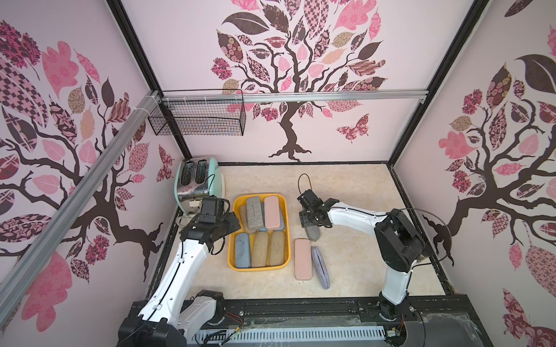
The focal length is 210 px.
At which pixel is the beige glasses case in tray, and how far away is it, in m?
(276, 249), 0.868 m
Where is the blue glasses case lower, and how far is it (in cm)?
(263, 229), 92.0 cm
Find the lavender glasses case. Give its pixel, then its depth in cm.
(319, 262), 81.2 cm
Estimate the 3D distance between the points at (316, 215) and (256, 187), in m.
0.51
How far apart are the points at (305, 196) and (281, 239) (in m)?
0.26
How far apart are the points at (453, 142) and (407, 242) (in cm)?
57.7
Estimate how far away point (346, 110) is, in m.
1.04
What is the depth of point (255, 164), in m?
1.26
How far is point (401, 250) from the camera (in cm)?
49.1
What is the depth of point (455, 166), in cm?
82.7
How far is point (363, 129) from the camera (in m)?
1.14
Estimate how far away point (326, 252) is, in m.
0.90
